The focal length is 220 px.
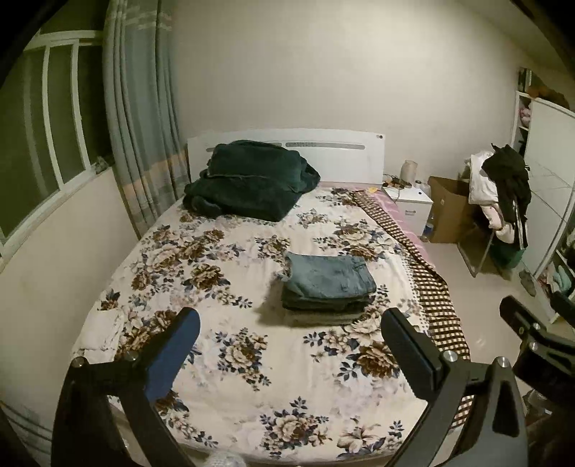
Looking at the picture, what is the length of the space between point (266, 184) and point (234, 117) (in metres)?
0.89

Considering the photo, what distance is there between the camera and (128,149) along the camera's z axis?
3.854ft

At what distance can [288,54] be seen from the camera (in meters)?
1.43

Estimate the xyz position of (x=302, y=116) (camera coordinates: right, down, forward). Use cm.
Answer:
(12.5, -117.3, 179.3)

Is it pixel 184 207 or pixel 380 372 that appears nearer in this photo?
pixel 380 372

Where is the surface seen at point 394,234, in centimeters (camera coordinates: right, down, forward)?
(68.8, -6.0, 132.2)

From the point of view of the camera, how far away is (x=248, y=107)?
1.75m

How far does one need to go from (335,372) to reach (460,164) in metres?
2.58

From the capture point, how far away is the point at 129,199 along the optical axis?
4.424 ft

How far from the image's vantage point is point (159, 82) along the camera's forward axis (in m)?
1.30

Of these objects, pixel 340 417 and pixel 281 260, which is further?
pixel 281 260

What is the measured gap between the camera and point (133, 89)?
104.5cm

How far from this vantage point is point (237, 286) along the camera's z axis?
3.314ft

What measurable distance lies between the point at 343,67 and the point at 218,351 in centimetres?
225.2

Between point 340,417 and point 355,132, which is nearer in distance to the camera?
point 340,417

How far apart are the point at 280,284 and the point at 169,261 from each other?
26.14 inches

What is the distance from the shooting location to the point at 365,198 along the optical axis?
1737mm

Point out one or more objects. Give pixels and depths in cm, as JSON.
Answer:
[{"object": "neat stack mid-bed", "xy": [252, 377], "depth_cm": 66.6}]
